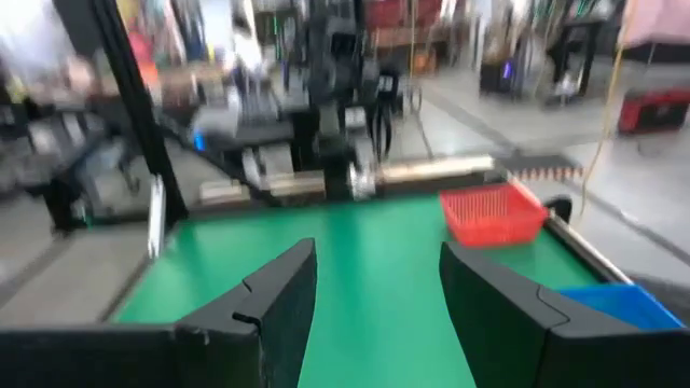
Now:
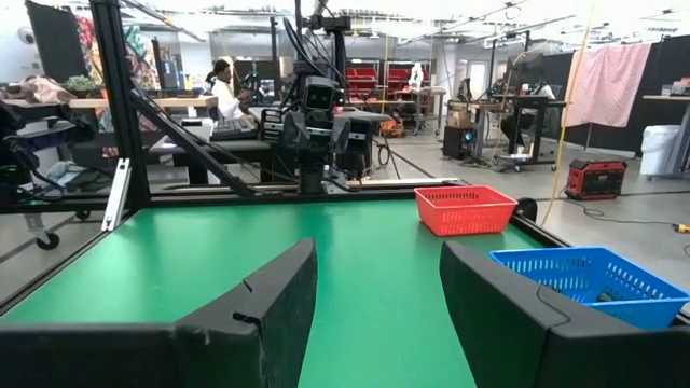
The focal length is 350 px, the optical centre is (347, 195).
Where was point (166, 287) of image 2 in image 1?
hidden
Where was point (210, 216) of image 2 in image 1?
[245, 228]
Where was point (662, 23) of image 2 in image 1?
out of view
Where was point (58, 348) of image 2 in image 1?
on the gripper
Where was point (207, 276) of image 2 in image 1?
hidden
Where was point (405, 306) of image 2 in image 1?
[427, 341]
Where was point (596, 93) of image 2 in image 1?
[666, 3]
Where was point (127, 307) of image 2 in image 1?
hidden
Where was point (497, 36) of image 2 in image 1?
out of view
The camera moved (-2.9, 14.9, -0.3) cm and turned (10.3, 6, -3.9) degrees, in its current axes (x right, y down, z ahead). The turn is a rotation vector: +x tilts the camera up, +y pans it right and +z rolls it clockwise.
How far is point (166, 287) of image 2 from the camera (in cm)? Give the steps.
Same point in image 1: hidden, so can't triangulate
Depth ~ 48.7 cm
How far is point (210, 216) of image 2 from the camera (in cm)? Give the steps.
Same point in image 1: (245, 228)
Lens distortion: small
With the camera's turn undone = (245, 228) rotated by (-10.3, -6, 3.9) degrees = (195, 287)
Disparity in y = 287 - 216 = 71 px
Pixels from centre = 287 - 195 = 92 px
Depth = (focal length * move down - pixels from centre * move ahead) / disparity = (350 * 14.9 - 92 * (-0.3)) / 71 = (5215 - (-27.6)) / 71 = 5242.6 / 71 = 73.8 cm
